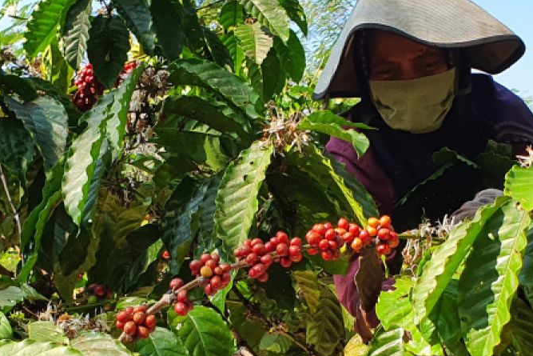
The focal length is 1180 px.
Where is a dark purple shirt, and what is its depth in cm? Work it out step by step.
Pixel: (419, 167)
Endpoints: (334, 277), (519, 98)
Apparent span = sqrt((519 - 334)**2 + (277 - 98)**2) = 257 px
Actual span ~ 50.5 cm
Depth = focal length * actual span / apparent span = 1180 * 50.5 / 257 = 231.9 cm
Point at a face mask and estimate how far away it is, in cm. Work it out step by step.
Pixel: (415, 101)
Endpoints: (375, 106), (454, 95)
Apparent span = sqrt((454 - 375)**2 + (106 - 95)**2) = 80 px
Actual span ~ 15.5 cm
Depth = focal length * actual span / apparent span = 1180 * 15.5 / 80 = 228.6 cm
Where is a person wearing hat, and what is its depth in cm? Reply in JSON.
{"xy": [423, 100], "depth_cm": 225.5}
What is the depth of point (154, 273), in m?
2.082
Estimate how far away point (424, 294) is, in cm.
156.8
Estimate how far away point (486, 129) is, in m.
2.315
